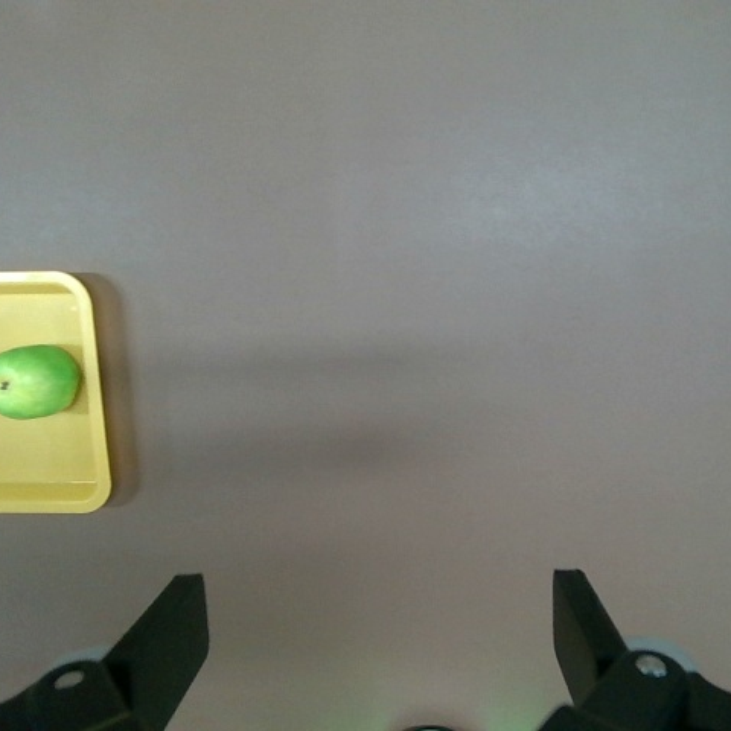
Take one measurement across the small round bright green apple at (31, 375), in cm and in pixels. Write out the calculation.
Actual span ≈ 7.3 cm
Endpoints: (31, 346), (31, 418)
Span in the image = 418 − 346 = 72 px
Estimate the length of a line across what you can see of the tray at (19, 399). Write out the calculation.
Actual span ≈ 26.3 cm
Endpoints: (19, 273), (19, 512)
Span in the image = 512 − 273 = 239 px
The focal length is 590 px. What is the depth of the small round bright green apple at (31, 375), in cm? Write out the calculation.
Distance from the camera = focal length × actual span ÷ span in the image = 590 × 7.3 ÷ 72 = 59.8 cm
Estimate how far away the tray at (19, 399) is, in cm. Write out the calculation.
Distance from the camera = focal length × actual span ÷ span in the image = 590 × 26.3 ÷ 239 = 64.9 cm
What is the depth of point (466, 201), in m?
0.59
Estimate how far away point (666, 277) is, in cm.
59.4
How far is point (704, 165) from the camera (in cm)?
57.3
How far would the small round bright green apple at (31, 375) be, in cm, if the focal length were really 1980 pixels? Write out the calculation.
Distance from the camera = focal length × actual span ÷ span in the image = 1980 × 7.3 ÷ 72 = 200.8 cm
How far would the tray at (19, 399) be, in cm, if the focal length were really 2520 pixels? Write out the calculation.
Distance from the camera = focal length × actual span ÷ span in the image = 2520 × 26.3 ÷ 239 = 277.3 cm
